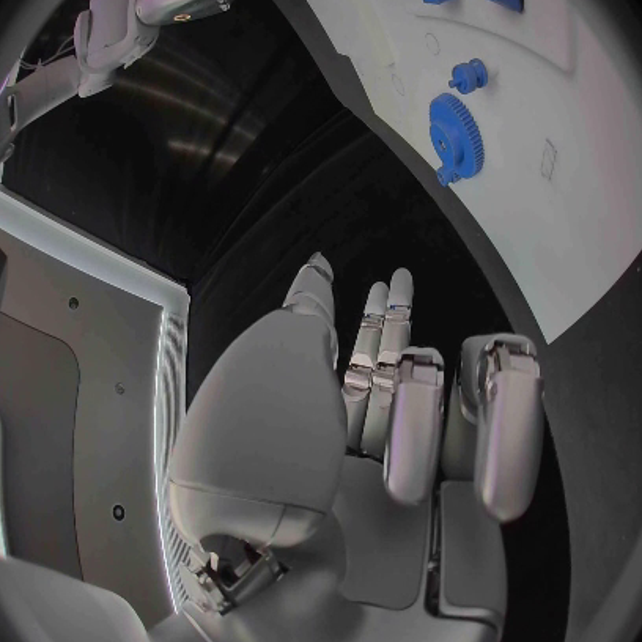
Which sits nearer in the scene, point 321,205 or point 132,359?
point 321,205

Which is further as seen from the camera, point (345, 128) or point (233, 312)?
point (233, 312)

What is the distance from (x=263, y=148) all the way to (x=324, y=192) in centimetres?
33.2

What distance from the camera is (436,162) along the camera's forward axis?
0.178 meters

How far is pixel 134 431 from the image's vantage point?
81.9 centimetres

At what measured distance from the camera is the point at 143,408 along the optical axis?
889 mm

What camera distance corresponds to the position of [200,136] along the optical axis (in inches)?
21.90

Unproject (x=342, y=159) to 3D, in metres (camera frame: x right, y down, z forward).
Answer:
(0.050, -0.299, 0.451)

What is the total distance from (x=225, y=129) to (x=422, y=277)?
68.4cm

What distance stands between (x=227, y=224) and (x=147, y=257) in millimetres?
593

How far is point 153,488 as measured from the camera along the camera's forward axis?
0.812m

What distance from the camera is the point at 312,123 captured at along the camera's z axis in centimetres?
56.9

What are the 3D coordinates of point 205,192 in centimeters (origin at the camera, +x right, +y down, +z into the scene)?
(-45.7, -41.3, 73.7)

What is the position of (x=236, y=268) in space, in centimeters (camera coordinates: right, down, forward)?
(-30.0, -15.2, 73.4)

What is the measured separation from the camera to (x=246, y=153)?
2.076 ft

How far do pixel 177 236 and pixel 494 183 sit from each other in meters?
1.184

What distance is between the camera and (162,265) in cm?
107.1

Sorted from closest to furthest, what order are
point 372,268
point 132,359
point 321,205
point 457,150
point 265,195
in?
point 457,150
point 372,268
point 321,205
point 265,195
point 132,359

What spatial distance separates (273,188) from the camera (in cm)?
64.5

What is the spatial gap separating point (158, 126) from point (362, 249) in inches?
30.49

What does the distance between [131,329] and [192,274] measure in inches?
17.59

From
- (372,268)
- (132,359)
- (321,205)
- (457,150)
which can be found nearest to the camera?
(457,150)

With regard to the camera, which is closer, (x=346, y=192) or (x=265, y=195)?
(x=346, y=192)
